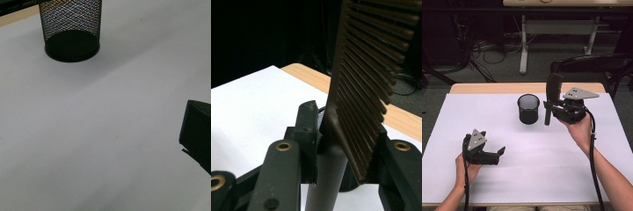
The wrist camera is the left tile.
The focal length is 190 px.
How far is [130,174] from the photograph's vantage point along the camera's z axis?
0.535 ft

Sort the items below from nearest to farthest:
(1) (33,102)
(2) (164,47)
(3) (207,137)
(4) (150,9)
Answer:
(3) (207,137) → (1) (33,102) → (2) (164,47) → (4) (150,9)

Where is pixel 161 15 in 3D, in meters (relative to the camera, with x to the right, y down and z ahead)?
(0.103, -0.170, 0.379)

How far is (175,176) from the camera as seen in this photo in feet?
0.547

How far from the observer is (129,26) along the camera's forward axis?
342 millimetres

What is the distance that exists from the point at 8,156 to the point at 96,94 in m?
0.115

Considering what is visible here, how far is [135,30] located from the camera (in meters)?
0.335

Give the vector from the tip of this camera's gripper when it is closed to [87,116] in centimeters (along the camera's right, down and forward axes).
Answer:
(-1.1, 0.9, 8.9)

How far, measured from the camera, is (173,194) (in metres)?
0.156

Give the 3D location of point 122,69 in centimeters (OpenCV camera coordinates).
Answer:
(2.1, -4.7, 25.8)

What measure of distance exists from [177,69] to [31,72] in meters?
0.191

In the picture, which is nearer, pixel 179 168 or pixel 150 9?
pixel 179 168

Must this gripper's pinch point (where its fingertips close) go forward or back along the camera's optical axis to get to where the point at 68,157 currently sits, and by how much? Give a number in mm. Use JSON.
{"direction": "forward", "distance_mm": 55}

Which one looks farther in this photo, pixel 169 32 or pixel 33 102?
pixel 169 32

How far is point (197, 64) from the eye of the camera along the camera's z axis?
0.907ft

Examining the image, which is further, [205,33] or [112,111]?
[205,33]

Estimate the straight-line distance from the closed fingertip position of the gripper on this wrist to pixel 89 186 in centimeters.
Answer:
7.5

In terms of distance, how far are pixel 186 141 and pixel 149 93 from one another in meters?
0.153

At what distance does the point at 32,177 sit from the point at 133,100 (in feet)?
0.434

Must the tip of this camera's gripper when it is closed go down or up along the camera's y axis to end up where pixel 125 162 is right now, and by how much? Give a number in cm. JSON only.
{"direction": "down", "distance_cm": 4.7}

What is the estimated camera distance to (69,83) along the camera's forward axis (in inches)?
9.19

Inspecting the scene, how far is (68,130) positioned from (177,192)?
105 mm

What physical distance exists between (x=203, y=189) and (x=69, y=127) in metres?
0.123

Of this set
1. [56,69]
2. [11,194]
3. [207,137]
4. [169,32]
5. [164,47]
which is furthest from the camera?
[169,32]

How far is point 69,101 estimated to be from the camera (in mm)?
213

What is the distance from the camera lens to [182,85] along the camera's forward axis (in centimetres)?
24.6

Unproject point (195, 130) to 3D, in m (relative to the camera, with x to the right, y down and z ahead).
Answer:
(0.033, 0.009, 0.078)
